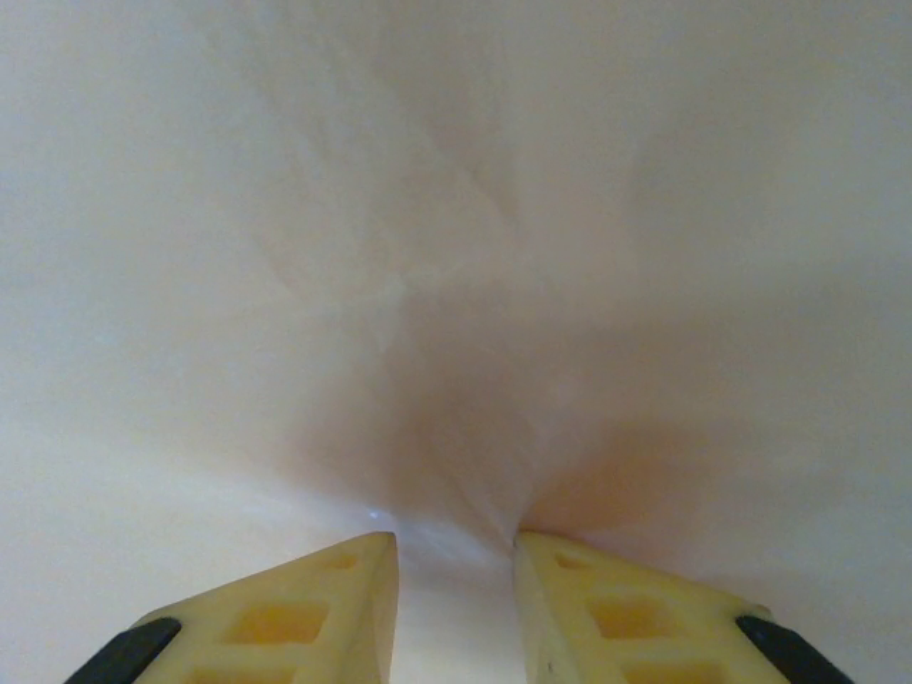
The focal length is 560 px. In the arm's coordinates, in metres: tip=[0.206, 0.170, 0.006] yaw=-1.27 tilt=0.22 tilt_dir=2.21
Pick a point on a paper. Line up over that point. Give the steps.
Paper: pixel (448, 274)
Where the gripper would land: (460, 559)
Gap right in the picture ≈ -0.002 m
Gap up in the picture ≈ 0.051 m
Picture right, in the arm's axes = (cos(yaw), sin(yaw)) = (cos(-1.27), sin(-1.27)) = (0.296, -0.955)
Picture up, in the arm's axes = (-sin(yaw), cos(yaw)) = (0.955, 0.296)
Move = gap right * picture right + gap up * picture up = -0.002 * (0.296, -0.955) + 0.051 * (0.955, 0.296) = (0.048, 0.017) m
Target = tip + move = (0.206, 0.170) + (0.048, 0.017) = (0.254, 0.187) m
Distance to move = sqrt(0.048^2 + 0.017^2) = 0.051 m
Lined up before the move (within 0.02 m)? 0.051 >= 0.02, so no
